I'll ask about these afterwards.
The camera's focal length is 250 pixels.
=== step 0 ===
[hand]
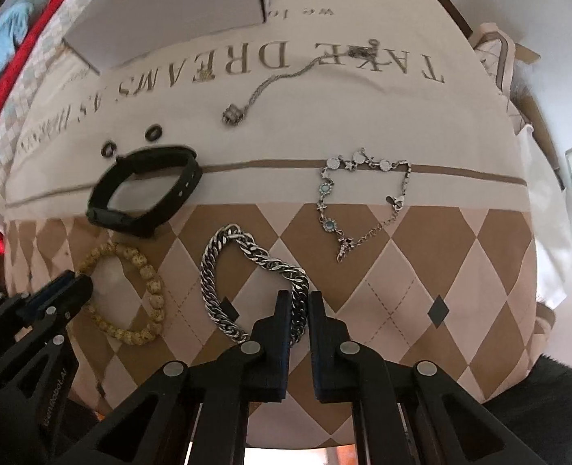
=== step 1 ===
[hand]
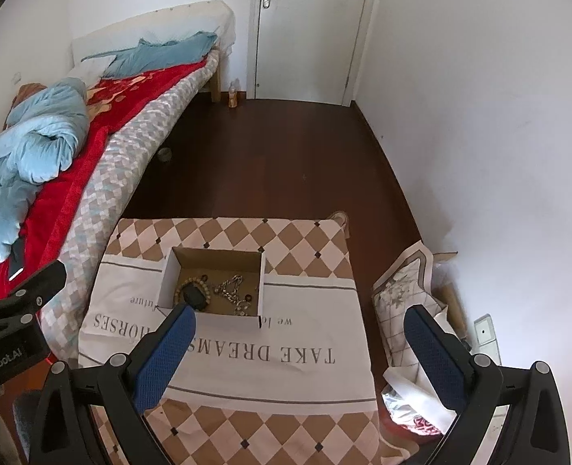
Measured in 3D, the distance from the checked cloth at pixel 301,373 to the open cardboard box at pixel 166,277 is 290 millimetres.
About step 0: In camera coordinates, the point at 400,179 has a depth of 130 millimetres.
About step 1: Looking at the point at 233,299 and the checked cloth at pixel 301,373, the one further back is the point at 233,299.
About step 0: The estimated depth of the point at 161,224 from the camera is 140 millimetres.
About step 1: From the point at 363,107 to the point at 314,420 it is 2098 millimetres.
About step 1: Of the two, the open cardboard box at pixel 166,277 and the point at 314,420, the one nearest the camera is the point at 314,420.
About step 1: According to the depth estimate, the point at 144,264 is 484 millimetres from the camera.
